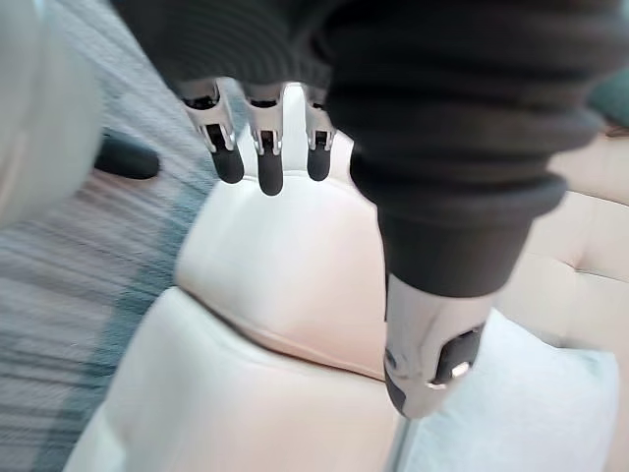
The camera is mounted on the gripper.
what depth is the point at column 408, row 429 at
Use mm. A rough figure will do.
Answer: Roughly 404 millimeters.
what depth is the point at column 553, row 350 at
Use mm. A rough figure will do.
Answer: Roughly 495 millimeters.
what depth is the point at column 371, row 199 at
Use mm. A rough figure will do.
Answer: Roughly 65 millimeters.
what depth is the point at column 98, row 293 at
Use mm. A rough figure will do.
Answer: Roughly 520 millimeters.
